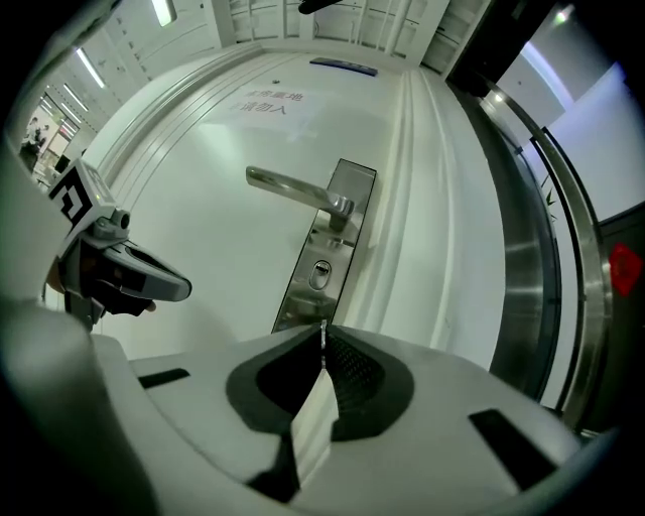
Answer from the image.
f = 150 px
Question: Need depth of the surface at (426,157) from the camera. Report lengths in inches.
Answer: 8.3

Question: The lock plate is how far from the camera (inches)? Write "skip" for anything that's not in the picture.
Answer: 7.8

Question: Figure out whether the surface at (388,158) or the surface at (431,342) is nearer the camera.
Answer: surface at (431,342)

